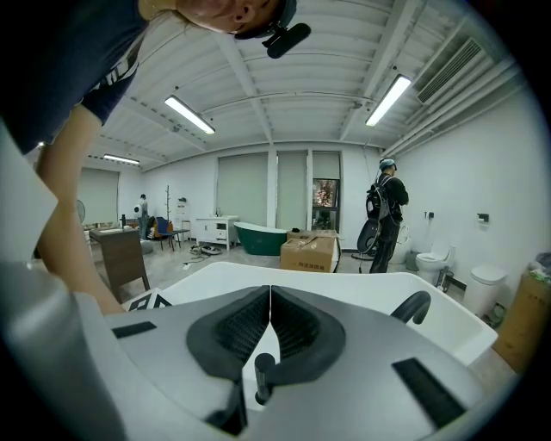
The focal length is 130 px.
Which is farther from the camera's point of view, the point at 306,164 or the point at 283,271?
the point at 306,164

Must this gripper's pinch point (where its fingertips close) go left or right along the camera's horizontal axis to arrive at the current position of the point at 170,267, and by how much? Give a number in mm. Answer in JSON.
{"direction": "left", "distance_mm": 1816}

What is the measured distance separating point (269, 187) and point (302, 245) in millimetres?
1886

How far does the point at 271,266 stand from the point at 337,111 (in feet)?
10.112

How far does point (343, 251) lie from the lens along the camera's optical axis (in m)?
2.940

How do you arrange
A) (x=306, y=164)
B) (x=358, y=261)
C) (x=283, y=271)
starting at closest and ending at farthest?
(x=283, y=271) → (x=358, y=261) → (x=306, y=164)

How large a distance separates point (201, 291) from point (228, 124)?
121.27 inches

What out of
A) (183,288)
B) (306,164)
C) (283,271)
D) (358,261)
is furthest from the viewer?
(306,164)

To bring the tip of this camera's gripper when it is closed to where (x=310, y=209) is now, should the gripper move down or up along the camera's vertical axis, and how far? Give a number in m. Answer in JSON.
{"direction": "up", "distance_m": 0.355}

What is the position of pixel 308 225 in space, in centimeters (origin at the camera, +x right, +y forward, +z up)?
(88.2, 312.6, -7.6)

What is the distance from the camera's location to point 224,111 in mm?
1920

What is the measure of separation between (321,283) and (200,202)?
3.820 m

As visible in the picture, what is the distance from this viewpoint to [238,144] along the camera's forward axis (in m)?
2.966

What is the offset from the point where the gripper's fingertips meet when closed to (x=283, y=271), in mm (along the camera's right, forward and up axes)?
(78, 702, -268)

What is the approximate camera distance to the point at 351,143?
2.509 m

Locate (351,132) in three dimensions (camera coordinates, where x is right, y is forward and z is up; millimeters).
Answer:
(1793, 2342, 2044)

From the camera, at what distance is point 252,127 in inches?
99.76

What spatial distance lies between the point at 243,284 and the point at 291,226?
8.628 feet

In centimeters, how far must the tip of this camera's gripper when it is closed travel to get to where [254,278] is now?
74.8

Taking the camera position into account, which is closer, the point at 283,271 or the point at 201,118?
the point at 283,271

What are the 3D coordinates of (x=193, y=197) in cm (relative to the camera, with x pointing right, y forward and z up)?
(-239.1, 353.8, 73.9)

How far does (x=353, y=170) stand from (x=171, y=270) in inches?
169.28

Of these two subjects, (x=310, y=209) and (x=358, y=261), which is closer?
(x=358, y=261)

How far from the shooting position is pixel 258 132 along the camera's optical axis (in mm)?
2712

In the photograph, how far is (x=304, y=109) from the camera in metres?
1.909

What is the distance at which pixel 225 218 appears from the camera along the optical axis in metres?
2.997

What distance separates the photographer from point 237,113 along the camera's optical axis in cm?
201.4
